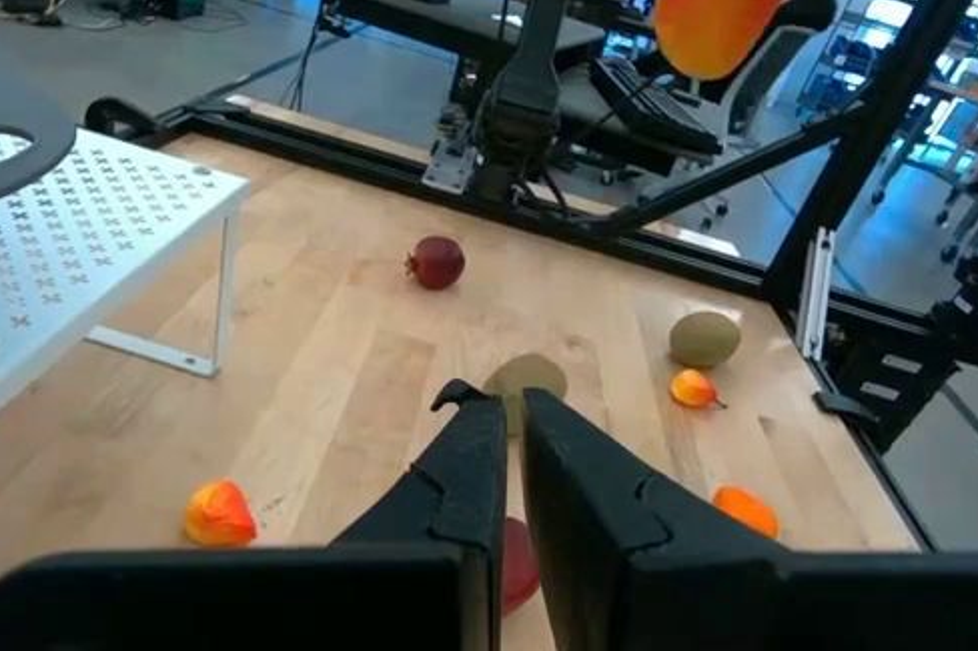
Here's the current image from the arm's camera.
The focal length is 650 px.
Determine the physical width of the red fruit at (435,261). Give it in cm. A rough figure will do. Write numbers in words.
five centimetres
